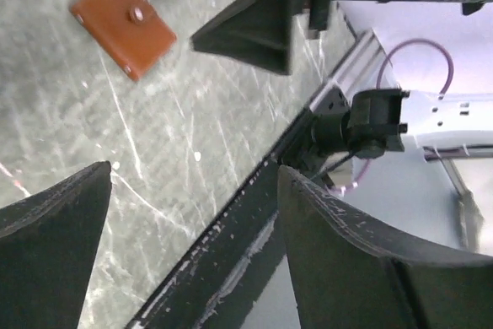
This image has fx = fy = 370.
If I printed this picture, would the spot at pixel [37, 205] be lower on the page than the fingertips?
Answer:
yes
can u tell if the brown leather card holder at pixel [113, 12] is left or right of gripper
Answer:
left
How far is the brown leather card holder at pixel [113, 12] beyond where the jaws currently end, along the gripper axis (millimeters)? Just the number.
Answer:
279
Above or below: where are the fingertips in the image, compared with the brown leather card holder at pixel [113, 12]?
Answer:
below
